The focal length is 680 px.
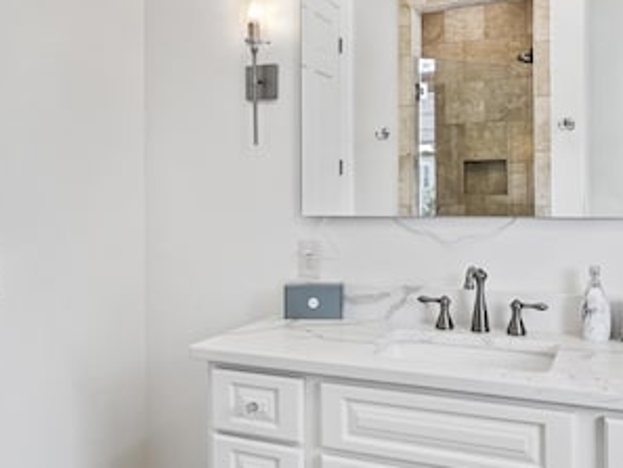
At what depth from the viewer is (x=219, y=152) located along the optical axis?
2.48 metres

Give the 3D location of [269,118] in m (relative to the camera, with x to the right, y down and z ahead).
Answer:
(-0.15, -0.41, 2.39)

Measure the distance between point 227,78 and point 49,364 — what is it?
3.75ft

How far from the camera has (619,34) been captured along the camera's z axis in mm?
1849

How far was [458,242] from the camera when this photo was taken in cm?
210

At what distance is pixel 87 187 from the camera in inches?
93.1

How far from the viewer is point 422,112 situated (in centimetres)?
213

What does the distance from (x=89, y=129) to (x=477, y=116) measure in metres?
1.32

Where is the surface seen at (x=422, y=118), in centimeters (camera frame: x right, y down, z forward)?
(35, -37, 213)

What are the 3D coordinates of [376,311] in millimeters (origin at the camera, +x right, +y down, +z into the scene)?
(212, 247, 2216)

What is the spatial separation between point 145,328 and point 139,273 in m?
0.22

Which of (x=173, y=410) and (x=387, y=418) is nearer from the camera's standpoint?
(x=387, y=418)

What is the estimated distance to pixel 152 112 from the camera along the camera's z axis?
260 cm

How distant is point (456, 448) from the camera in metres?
1.57

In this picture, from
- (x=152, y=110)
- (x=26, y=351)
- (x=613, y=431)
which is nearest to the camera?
(x=613, y=431)

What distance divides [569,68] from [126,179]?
5.21 ft

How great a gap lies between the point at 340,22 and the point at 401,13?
8.6 inches

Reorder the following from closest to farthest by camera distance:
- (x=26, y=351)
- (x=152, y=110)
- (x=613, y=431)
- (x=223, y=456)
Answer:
(x=613, y=431) < (x=223, y=456) < (x=26, y=351) < (x=152, y=110)

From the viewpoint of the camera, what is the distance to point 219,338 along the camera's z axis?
192 centimetres

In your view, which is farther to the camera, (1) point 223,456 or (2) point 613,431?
(1) point 223,456

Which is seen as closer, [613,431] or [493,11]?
[613,431]

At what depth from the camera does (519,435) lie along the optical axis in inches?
58.8

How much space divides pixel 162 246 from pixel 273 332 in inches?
30.9
